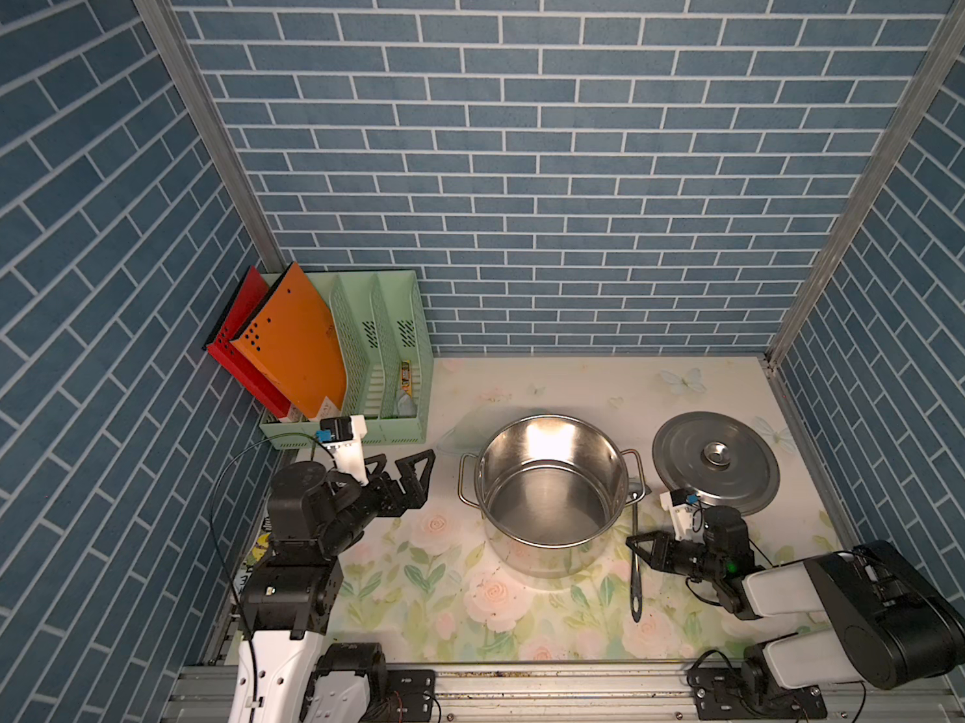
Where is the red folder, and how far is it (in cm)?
(253, 288), 91.7 cm
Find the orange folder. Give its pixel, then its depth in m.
(297, 347), 1.017 m
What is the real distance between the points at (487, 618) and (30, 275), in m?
0.766
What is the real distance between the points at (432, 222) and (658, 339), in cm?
62.6
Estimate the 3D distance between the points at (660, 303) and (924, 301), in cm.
49.1
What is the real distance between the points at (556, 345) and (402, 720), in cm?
85.5
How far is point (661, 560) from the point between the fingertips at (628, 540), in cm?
11.0
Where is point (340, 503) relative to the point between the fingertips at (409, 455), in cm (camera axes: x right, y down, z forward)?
-5.2, 4.3, -12.5
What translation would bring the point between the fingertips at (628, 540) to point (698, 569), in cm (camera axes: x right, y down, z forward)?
9.1, 1.4, -11.3
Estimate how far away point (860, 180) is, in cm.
92.1
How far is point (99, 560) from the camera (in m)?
0.619
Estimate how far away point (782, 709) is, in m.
0.688
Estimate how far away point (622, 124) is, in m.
0.837
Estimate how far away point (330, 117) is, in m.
0.832
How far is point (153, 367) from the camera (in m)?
0.712
